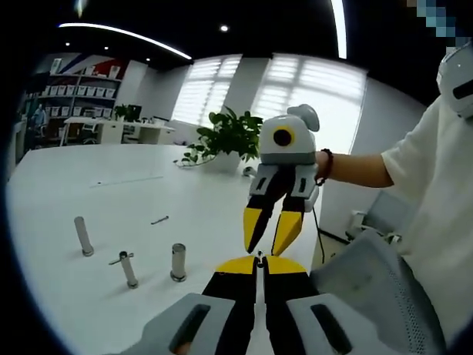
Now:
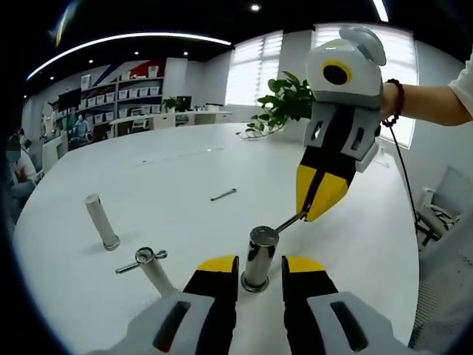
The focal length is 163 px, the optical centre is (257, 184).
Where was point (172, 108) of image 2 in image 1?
[122, 117]
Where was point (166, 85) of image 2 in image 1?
[121, 90]
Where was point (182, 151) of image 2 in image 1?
[129, 176]
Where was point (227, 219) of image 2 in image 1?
[162, 238]
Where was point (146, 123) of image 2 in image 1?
[95, 127]
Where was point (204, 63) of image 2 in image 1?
[162, 73]
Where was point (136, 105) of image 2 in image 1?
[90, 105]
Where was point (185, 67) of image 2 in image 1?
[143, 74]
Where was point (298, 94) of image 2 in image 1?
[233, 129]
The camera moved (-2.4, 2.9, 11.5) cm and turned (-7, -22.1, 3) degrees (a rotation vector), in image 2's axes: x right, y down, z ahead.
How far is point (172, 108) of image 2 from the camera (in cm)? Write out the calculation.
In image 1: (122, 117)
Lens distortion: too large to triangulate
Depth ≈ 274.0 cm
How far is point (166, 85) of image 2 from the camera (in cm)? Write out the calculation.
In image 1: (121, 90)
Lens distortion: too large to triangulate
Depth ≈ 379.8 cm
